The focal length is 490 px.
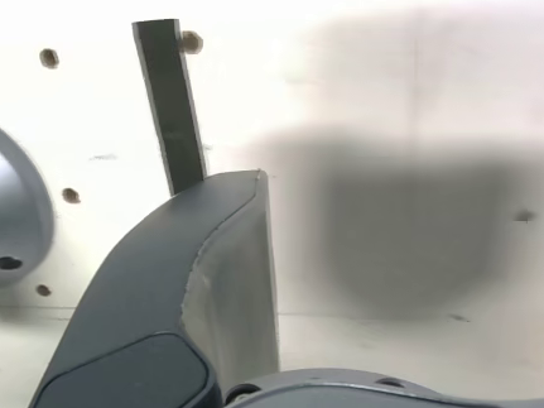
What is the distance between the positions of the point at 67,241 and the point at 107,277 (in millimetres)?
188

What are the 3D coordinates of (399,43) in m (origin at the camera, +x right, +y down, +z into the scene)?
(0.049, -0.061, 0.191)

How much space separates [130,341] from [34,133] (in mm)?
188

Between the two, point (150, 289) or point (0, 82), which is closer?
point (150, 289)

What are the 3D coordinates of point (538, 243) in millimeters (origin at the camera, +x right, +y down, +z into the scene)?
(120, 18, 223)

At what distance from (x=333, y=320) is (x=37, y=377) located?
203mm

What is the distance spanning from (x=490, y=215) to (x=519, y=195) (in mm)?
14

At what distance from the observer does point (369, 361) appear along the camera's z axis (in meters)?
0.270

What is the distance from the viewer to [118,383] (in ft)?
0.221

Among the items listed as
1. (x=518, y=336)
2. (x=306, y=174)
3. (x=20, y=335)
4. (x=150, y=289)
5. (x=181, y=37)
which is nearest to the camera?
(x=150, y=289)

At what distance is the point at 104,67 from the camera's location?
0.210m

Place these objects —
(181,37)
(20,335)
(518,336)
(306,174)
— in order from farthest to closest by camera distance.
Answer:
1. (20,335)
2. (518,336)
3. (306,174)
4. (181,37)

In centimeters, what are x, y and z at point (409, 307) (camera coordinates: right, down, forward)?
(7.0, 5.3, 24.9)

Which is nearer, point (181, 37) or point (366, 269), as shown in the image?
point (181, 37)

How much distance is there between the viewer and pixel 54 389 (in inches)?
2.67

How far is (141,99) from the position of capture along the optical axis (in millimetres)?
215

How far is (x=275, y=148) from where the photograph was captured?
218 mm

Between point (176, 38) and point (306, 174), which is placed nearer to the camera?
point (176, 38)

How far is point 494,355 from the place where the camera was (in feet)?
0.843

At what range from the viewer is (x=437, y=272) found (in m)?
0.237

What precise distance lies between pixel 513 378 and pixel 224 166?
19.2 centimetres

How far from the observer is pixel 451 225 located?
22.4 centimetres

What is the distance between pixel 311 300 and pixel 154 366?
19.2 cm
